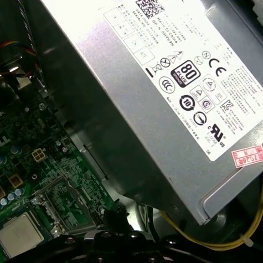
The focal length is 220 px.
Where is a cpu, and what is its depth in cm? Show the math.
Position in the image: (20, 234)
Opposite edges: (2, 246), (35, 225)
Apparent span = sqrt((35 - 2)^2 + (246 - 225)^2) = 39 px
True span ≈ 3.3 cm
Distance = focal length * true span / apparent span = 220 * 3.3 / 39 = 18.6 cm
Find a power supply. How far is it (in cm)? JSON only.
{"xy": [174, 80], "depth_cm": 9.2}
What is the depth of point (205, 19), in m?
0.10
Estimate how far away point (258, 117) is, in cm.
9.5
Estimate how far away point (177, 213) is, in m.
0.10
